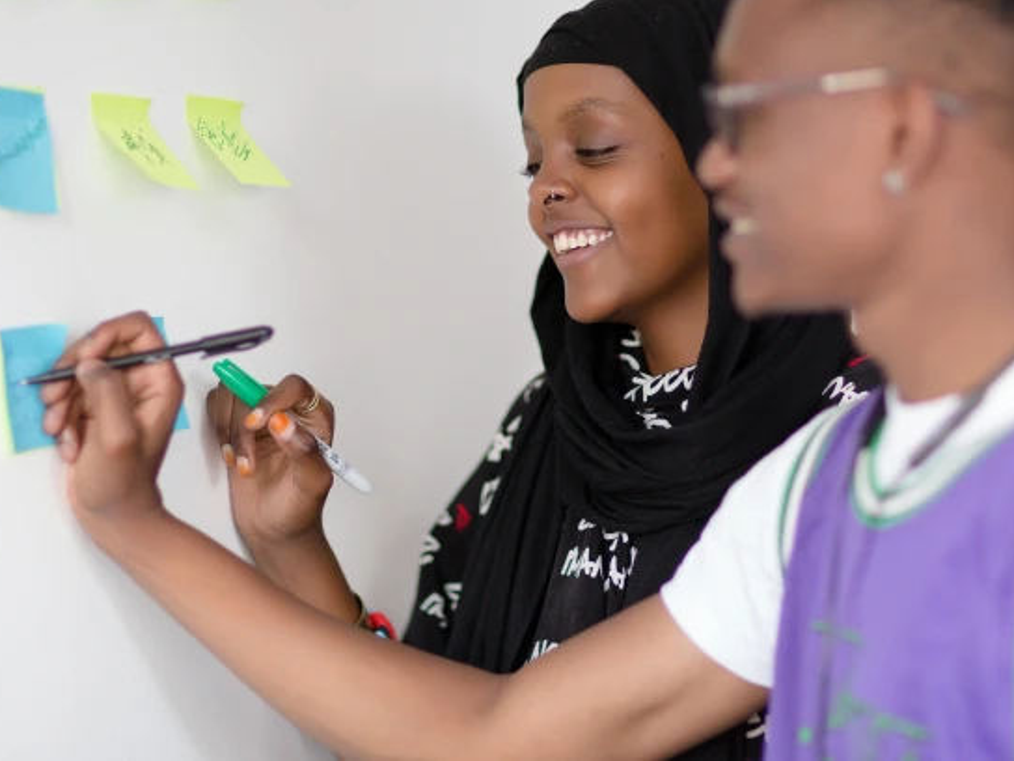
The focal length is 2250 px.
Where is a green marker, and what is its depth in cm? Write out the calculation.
Location: (254, 400)
Opposite edges: (217, 362), (369, 491)
Size in the image = sqrt((369 - 217)^2 + (491 - 362)^2) = 199 px
True size ≈ 13.5 cm
Depth = focal length * true size / size in the image = 2250 * 13.5 / 199 = 152.6 cm
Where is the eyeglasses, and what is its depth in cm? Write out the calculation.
Location: (789, 88)
Opposite edges: (707, 107), (962, 101)
Size in the image = sqrt((962 - 707)^2 + (107 - 101)^2) = 255 px
True size ≈ 14.4 cm
Depth = focal length * true size / size in the image = 2250 * 14.4 / 255 = 127.1 cm
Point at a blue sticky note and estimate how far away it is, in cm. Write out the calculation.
Location: (19, 150)
Opposite edges: (8, 88), (32, 211)
Size in the image = sqrt((32 - 8)^2 + (211 - 88)^2) = 125 px
True size ≈ 7.8 cm
Depth = focal length * true size / size in the image = 2250 * 7.8 / 125 = 140.4 cm
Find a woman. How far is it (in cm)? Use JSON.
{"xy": [599, 379], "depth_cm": 179.9}
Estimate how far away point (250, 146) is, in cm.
157.0
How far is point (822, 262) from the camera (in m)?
1.256
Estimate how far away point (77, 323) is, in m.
1.439
